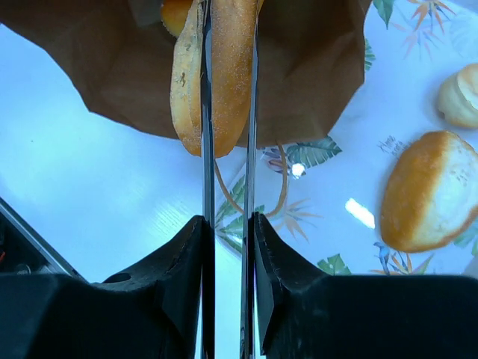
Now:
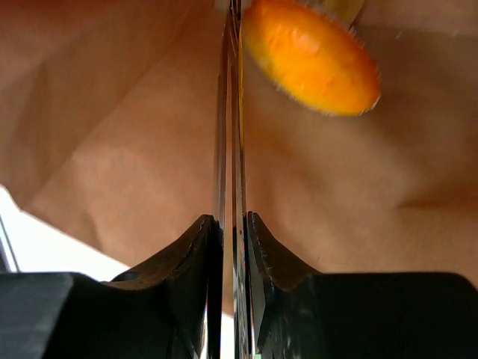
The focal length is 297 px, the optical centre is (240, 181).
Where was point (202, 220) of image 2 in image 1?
on the gripper
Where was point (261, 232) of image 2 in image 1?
on the gripper
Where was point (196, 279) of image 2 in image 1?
on the gripper
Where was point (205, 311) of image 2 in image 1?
on the gripper
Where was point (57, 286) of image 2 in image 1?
on the gripper
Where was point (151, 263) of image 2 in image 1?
on the gripper
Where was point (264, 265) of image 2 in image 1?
on the gripper
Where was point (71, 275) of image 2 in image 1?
on the gripper
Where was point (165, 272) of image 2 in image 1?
on the gripper
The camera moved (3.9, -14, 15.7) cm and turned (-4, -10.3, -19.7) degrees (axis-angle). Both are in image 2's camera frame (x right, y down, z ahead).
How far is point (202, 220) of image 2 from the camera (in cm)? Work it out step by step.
Same point in image 1: it moves with the camera, so can't triangulate
Depth by eye ≈ 13.2 cm
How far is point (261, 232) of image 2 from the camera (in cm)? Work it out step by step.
Same point in image 1: it moves with the camera, so can't triangulate
Depth by eye ≈ 11.4 cm
